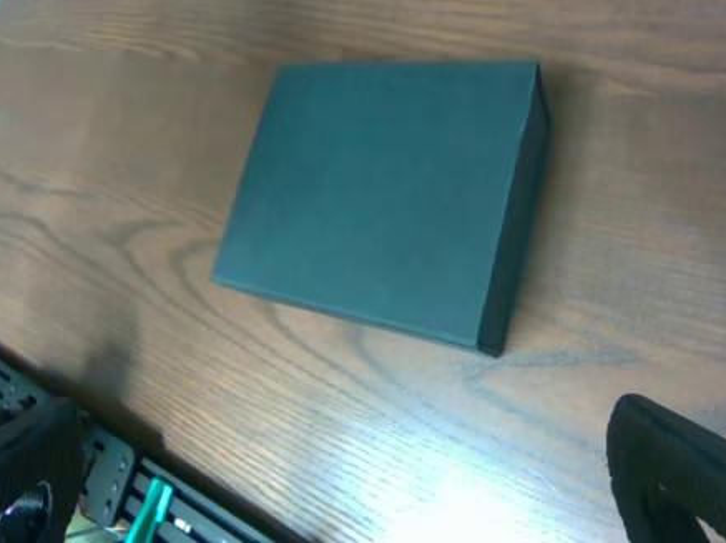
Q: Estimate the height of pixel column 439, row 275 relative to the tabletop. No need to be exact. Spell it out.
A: Eight centimetres
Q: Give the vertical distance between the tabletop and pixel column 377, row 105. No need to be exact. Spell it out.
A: Eight centimetres
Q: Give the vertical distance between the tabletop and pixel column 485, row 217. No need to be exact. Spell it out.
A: Eight centimetres
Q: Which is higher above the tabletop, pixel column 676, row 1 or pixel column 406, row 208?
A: Pixel column 406, row 208
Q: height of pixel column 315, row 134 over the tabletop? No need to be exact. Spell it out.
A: Eight centimetres
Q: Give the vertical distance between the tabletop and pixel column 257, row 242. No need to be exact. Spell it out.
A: Eight centimetres
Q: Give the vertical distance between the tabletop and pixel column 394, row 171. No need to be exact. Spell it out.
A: Eight centimetres
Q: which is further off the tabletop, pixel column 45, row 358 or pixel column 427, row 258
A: Pixel column 427, row 258
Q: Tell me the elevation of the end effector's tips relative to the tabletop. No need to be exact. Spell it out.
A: Thirty centimetres
